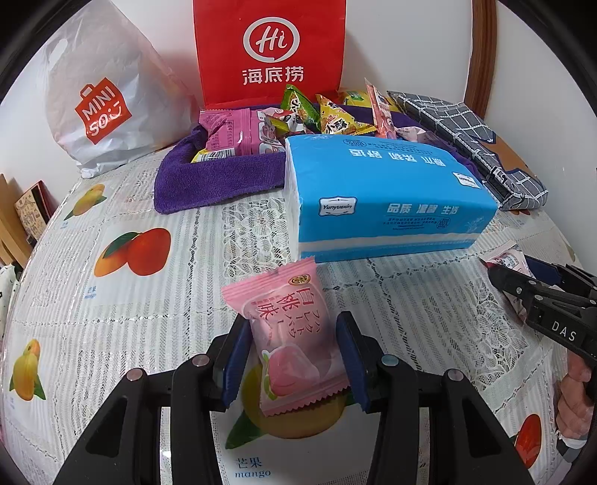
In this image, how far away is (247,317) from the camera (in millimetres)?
107

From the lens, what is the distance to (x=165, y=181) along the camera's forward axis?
0.572 ft

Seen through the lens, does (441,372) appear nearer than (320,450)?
No

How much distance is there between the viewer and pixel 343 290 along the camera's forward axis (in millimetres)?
139

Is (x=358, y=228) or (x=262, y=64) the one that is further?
(x=262, y=64)

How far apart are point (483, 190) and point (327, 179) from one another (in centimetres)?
12.7

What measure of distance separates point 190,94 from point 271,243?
343mm

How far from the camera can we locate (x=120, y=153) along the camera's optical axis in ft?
0.856

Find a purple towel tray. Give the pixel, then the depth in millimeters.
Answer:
[220, 179], 179 millimeters

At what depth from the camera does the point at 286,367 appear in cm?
9.2

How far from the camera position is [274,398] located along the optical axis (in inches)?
3.53

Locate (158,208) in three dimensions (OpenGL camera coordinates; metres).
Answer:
(-0.127, 0.047, -0.184)

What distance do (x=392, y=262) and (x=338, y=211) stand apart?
6.7 centimetres

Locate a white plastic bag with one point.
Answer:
(105, 101)

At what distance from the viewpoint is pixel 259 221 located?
177mm

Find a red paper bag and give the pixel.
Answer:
[271,52]

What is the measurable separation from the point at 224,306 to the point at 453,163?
0.653 feet

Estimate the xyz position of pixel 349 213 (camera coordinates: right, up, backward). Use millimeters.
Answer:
(29, 24, -116)

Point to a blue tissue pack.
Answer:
[388, 194]

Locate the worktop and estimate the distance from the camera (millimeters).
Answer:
(112, 299), 129 millimeters

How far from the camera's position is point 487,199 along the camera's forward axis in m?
0.120

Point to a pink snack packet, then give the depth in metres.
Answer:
(293,343), 0.098 metres

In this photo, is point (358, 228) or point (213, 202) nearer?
point (358, 228)
